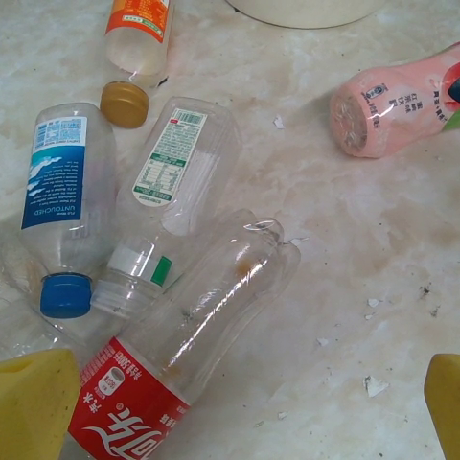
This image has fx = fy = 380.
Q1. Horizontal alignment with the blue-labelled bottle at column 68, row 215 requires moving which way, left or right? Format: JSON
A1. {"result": "left"}

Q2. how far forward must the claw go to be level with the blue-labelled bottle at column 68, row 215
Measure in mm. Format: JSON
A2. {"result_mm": 155}

